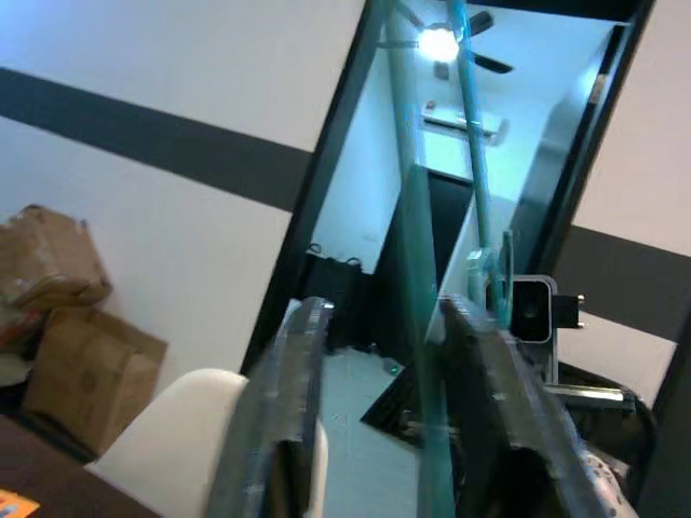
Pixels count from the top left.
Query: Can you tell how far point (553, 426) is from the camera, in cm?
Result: ~6.6 cm
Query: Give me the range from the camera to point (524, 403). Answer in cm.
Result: ~6.9 cm
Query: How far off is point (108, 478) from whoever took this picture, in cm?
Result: ~60.5 cm
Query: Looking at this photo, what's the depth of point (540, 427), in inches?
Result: ~2.6 in
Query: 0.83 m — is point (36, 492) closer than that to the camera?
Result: yes
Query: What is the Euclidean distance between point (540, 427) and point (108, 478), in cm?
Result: ~70.7 cm
